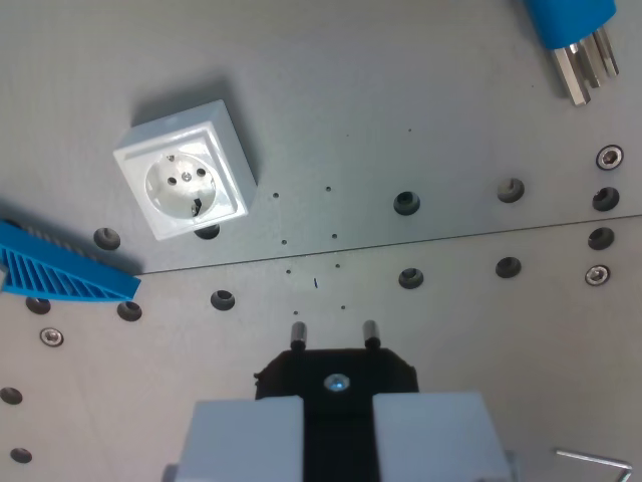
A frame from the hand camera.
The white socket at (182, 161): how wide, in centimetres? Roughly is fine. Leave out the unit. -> 7
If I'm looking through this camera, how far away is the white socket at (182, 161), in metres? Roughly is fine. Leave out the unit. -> 0.36
